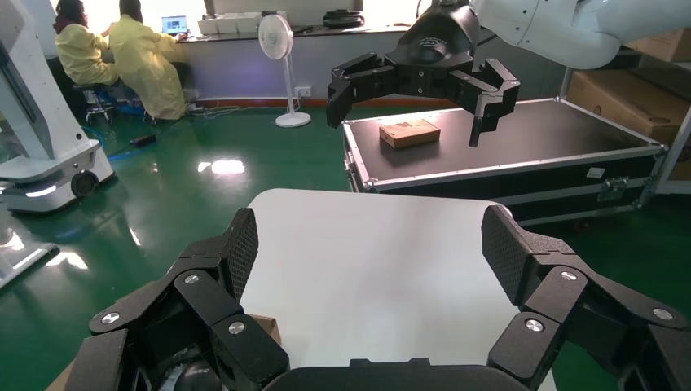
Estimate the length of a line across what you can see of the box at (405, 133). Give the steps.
Physical size ~ 27.8 cm
Edges: (381, 138), (437, 128)
Size in pixels = sqrt((437 - 381)**2 + (138 - 128)**2) = 57 px
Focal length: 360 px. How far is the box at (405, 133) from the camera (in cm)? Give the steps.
Distance from the camera = focal length * physical size / size in pixels = 360 * 27.8 / 57 = 175.6 cm
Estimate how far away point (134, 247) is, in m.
1.98
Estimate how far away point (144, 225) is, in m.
2.15
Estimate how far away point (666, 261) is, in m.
1.70
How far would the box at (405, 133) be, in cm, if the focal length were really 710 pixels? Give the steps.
Distance from the camera = focal length * physical size / size in pixels = 710 * 27.8 / 57 = 346.3 cm
